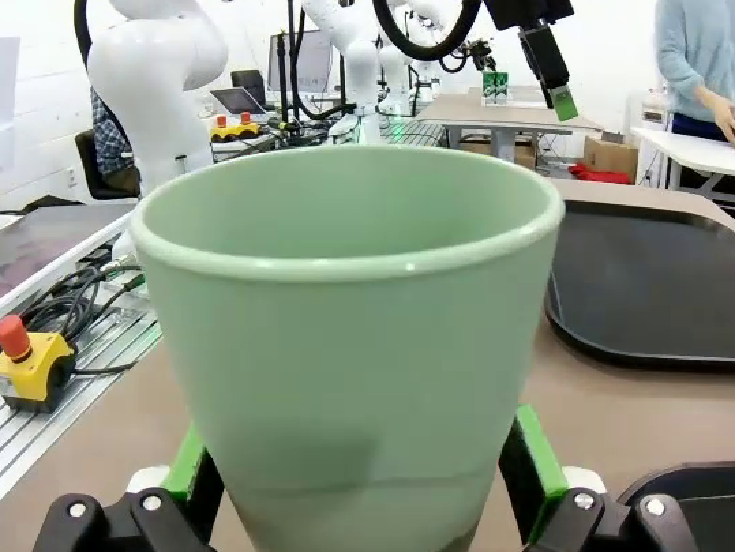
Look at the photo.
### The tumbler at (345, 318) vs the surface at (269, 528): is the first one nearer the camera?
yes

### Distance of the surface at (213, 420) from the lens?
82 mm

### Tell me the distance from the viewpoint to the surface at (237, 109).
2616 mm

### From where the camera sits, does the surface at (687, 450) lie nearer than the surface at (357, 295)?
no

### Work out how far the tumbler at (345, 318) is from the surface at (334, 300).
3 mm

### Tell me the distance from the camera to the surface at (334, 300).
61 mm

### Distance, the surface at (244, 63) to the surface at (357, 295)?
4426 mm

